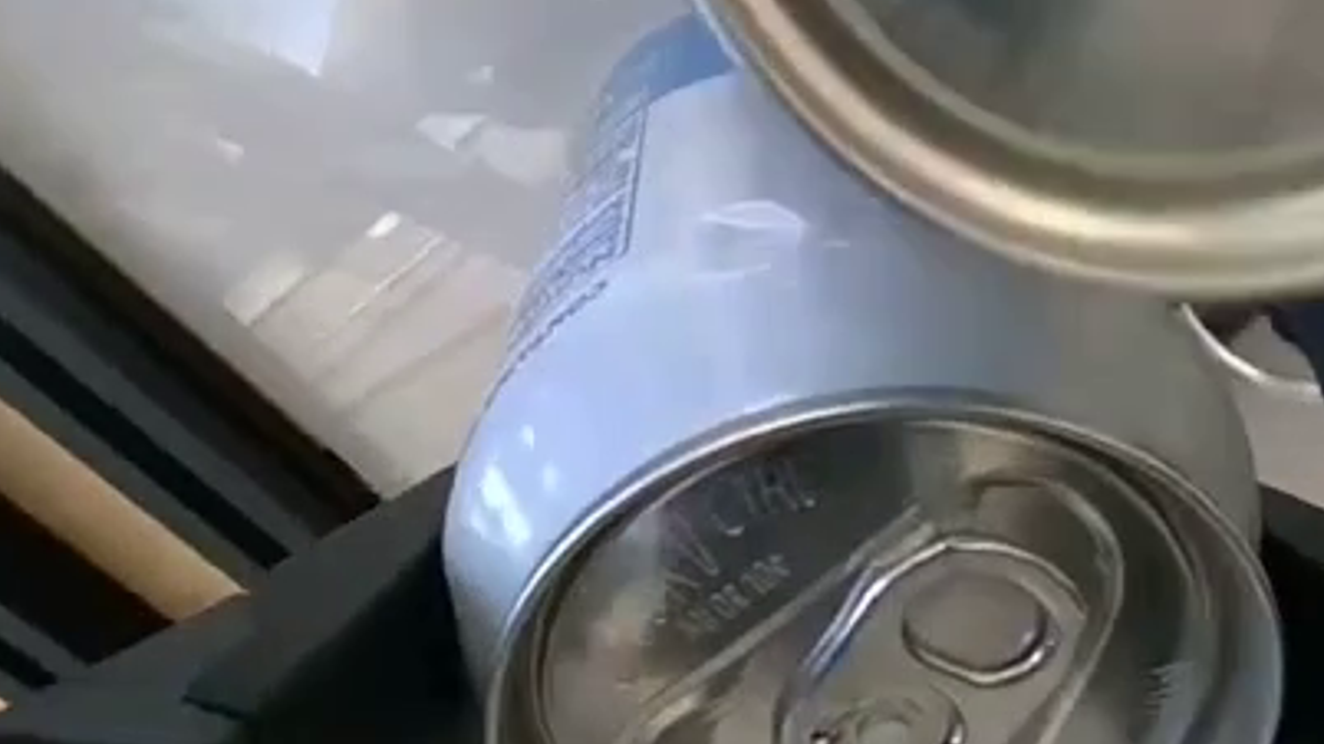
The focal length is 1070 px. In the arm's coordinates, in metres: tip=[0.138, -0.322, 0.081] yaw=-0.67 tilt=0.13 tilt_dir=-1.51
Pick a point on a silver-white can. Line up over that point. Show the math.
Silver-white can: pixel (864, 587)
Spot straight below the gripper: (850, 511)
Error right in the image ~ -0.006 m
Error up in the image ~ 0.021 m, after correcting for the viewing angle (in raw pixels, the point is below the landing spot)
Image right, in the arm's axes = (cos(yaw), sin(yaw)) = (cos(-0.67), sin(-0.67)) = (0.784, -0.621)
Image up, in the arm's axes = (-sin(yaw), cos(yaw)) = (0.621, 0.784)
Move = error right * image right + error up * image up = -0.006 * (0.784, -0.621) + 0.021 * (0.621, 0.784) = (0.008, 0.020) m
New position = tip + move = (0.138, -0.322) + (0.008, 0.020) = (0.146, -0.302) m
Length of the move = sqrt(0.008**2 + 0.020**2) = 0.022 m
Already lined up (within 0.02 m)? 0.022 >= 0.02, so no
